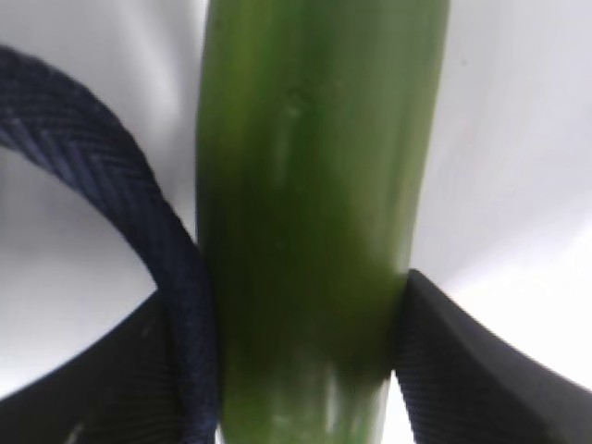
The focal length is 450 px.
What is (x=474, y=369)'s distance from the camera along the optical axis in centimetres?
7.5

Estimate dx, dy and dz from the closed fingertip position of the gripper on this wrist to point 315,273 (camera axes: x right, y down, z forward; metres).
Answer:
(0.005, -0.011, -0.027)

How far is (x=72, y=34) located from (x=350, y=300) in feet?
0.30

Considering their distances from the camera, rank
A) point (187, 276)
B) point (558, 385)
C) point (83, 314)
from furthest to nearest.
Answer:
point (83, 314)
point (187, 276)
point (558, 385)

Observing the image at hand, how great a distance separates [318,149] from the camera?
0.290 ft

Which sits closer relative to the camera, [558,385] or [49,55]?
[558,385]

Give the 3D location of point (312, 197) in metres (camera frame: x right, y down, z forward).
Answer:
(0.003, -0.002, 0.091)

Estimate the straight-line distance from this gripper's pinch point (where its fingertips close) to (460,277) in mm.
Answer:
45

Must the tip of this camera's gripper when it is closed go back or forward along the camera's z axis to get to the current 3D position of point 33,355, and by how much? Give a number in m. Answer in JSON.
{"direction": "forward", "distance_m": 0.034}

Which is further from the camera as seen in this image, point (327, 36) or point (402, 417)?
point (402, 417)

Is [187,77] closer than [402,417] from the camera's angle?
Yes

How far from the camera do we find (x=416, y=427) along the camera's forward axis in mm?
101

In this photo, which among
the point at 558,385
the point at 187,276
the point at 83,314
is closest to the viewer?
the point at 558,385

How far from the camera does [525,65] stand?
0.10m

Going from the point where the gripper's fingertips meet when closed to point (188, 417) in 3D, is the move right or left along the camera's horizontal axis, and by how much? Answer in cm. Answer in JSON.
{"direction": "left", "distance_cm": 2.3}

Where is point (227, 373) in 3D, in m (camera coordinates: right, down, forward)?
(-0.016, 0.039, 0.105)

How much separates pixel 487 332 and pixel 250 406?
54 millimetres

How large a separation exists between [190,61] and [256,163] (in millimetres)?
36

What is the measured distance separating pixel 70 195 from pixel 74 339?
2.08 inches

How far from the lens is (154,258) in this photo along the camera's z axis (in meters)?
0.09

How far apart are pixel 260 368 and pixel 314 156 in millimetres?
49

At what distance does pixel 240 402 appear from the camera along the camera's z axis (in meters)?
0.10

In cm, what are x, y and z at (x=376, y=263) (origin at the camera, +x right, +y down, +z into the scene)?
(1.7, 1.2, 9.8)

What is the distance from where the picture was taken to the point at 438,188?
0.375 feet

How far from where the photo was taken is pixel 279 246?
0.09 m

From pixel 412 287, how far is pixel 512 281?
3.4cm

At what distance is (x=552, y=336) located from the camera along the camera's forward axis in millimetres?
126
